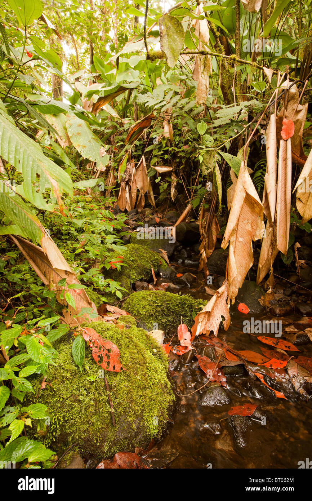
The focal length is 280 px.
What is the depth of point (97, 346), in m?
1.199
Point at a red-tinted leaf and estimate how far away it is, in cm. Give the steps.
Pixel: (124, 462)
Edges: (97, 465), (143, 461)
Size in pixels = √((143 - 97)² + (465 - 461)²) = 46 px
True size ≈ 17.6 cm
Depth = focal length · true size / size in pixels = 280 · 17.6 / 46 = 107.1 cm
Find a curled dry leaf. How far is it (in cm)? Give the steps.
Pixel: (242, 230)
Edges: (233, 302), (245, 162)
Size in pixels = √((245 - 233)² + (302 - 162)²) = 141 px
True size ≈ 58.9 cm
Depth = focal length · true size / size in pixels = 280 · 58.9 / 141 = 117.0 cm
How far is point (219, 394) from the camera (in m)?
1.378
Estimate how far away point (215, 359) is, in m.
1.591
